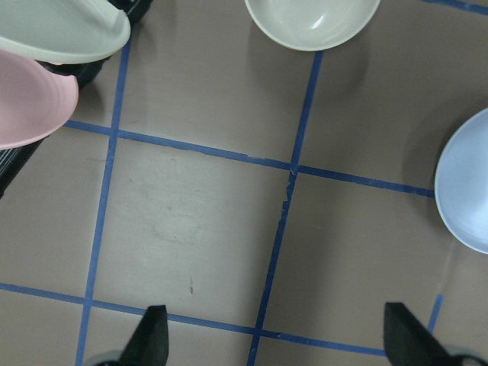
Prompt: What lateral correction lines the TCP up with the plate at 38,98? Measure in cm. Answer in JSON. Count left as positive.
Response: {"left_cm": 25.8}

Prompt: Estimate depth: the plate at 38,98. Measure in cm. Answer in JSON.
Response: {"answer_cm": 41.3}

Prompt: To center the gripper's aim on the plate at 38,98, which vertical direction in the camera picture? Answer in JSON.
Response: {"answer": "up"}

